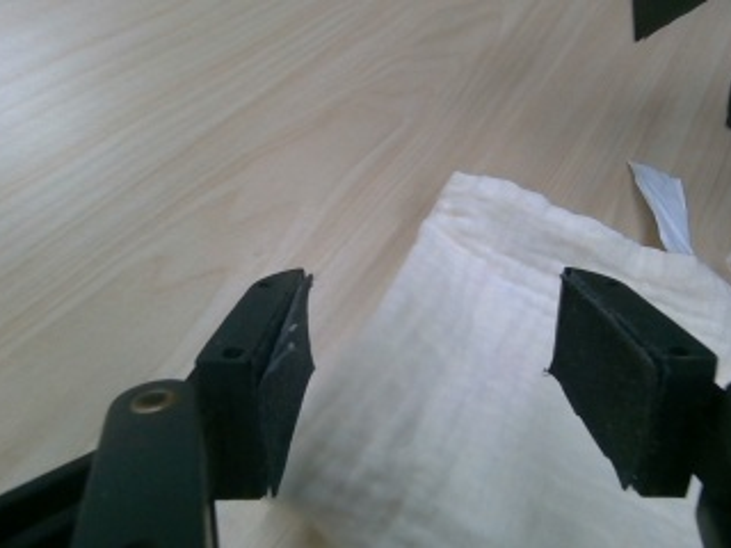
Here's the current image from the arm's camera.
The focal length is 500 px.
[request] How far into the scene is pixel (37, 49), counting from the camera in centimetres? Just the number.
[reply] 23.3
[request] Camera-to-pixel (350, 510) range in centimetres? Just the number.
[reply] 14.5
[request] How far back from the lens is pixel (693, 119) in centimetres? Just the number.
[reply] 27.1
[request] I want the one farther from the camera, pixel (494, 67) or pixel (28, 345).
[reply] pixel (494, 67)
